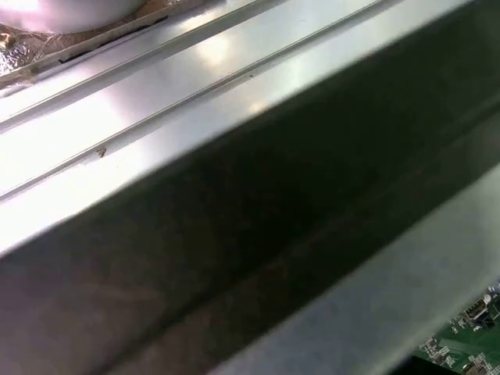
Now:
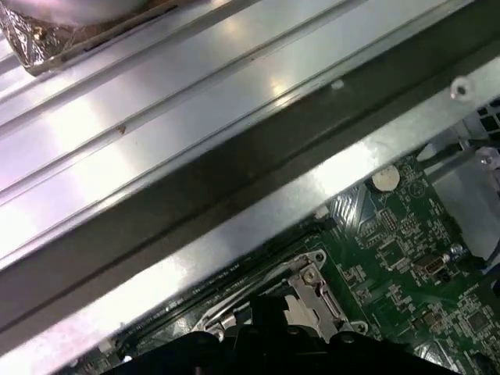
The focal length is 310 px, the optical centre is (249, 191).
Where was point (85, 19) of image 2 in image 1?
[62, 27]
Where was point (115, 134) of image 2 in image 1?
[92, 157]
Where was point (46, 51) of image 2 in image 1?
[13, 61]
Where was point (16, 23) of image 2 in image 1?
out of view
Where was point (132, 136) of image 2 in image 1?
[113, 157]
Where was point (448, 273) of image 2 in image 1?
[490, 317]
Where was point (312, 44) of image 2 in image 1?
[317, 59]
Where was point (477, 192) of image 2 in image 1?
out of view
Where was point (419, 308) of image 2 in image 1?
[460, 362]
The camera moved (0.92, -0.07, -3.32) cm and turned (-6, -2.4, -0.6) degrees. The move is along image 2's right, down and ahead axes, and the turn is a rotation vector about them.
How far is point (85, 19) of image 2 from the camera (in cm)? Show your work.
Same point in image 1: (62, 27)
Lens distortion: small
Without the rotation = (62, 27) rotated by (6, 2.4, 0.6) degrees = (70, -14)
Disparity in y = -14 - 19 = -33 px
Pixels from centre = -14 - 191 = -205 px
Depth = (focal length · move down - pixels from centre · move ahead) / disparity = (310 · (-0.07) - (-205) · (-3.32)) / (-33) = (-21.7 - 680.6) / (-33) = -702.3 / (-33) = 21.3 cm
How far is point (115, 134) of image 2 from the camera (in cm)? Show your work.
Same point in image 1: (92, 157)
Lens distortion: small
Without the rotation = (92, 157) rotated by (6, 2.4, 0.6) degrees = (106, 123)
Disparity in y = 123 - 134 = -11 px
Pixels from centre = 123 - 191 = -68 px
Depth = (focal length · move down - pixels from centre · move ahead) / disparity = (310 · (-0.07) - (-68) · (-3.32)) / (-11) = (-21.7 - 225.76) / (-11) = -247.46 / (-11) = 22.5 cm
